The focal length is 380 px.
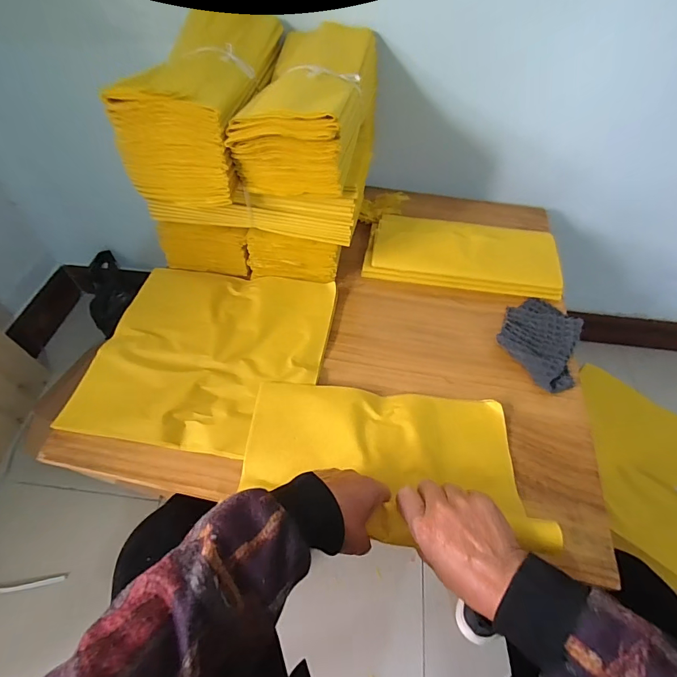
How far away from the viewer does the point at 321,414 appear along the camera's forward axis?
0.47 meters

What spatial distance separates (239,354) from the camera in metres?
0.54

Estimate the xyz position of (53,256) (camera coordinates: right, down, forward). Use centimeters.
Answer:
(-82.0, -23.7, 109.2)

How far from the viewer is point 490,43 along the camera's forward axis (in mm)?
934

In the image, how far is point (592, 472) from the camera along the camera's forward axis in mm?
451

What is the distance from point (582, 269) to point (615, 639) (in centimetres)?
98.8

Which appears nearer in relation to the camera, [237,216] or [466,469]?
[466,469]

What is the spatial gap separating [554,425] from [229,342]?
0.45m

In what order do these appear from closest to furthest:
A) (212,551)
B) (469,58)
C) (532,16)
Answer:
(212,551) < (532,16) < (469,58)

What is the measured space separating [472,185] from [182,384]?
687 mm

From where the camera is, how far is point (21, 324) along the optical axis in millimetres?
1001

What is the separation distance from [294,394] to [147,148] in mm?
361

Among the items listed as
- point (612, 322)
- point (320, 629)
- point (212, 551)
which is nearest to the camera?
point (212, 551)

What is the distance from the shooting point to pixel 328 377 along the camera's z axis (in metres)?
0.53

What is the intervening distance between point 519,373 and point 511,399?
0.148 feet

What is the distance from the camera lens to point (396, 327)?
1.934 feet

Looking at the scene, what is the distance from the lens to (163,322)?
57.5cm

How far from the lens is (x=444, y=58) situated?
0.98 meters

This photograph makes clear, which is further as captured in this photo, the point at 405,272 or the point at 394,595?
the point at 394,595

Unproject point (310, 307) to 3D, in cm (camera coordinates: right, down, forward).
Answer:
(-4.3, -4.8, 58.5)

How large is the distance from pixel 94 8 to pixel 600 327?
1.68 m

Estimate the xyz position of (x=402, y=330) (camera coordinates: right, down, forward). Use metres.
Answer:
(0.098, -0.012, 0.586)

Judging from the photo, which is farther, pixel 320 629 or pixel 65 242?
pixel 65 242
